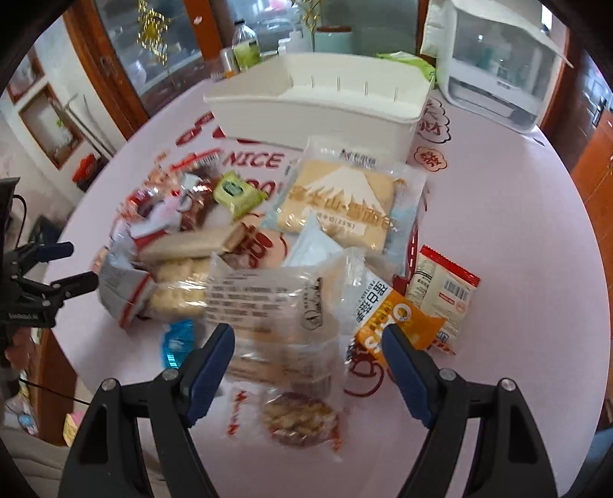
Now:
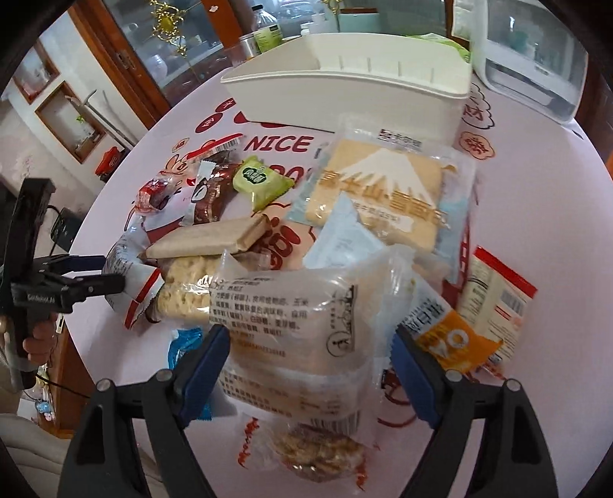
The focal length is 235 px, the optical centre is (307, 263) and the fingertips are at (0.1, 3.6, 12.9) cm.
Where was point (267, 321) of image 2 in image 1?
[255, 306]
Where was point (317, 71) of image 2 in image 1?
[288, 95]
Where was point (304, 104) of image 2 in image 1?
[277, 125]
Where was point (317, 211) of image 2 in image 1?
[287, 220]
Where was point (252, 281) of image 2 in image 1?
[241, 277]
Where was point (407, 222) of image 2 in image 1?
[360, 228]
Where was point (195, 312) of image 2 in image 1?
[186, 305]
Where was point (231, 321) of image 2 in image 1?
[224, 309]
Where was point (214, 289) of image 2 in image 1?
[209, 284]
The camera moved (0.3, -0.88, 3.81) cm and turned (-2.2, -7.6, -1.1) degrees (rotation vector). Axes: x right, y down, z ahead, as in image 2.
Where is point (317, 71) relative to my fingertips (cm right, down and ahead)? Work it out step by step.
In image 1: (288, 95)
Lens distortion: too large to triangulate
Depth by eye ~ 17.2 cm
Right of the camera ~ 1.0 cm
Down from the camera ~ -18.8 cm
Offset = (right, down, depth) - fingertips = (1.0, -18.8, 17.2) - (0.1, 3.6, 12.9) = (0.9, -22.4, 4.3) cm
Between the fingers? no
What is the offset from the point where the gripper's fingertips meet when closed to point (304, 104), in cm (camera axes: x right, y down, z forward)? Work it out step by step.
In image 1: (277, 125)
Lens distortion: too large to triangulate
Depth by eye ~ 22.5 cm
Right of the camera ~ -0.3 cm
Down from the camera ~ -18.3 cm
Offset = (right, down, depth) - fingertips = (-0.3, -18.3, 22.5) - (0.1, 3.6, 12.9) = (-0.4, -21.9, 9.6) cm
Between the fingers? no
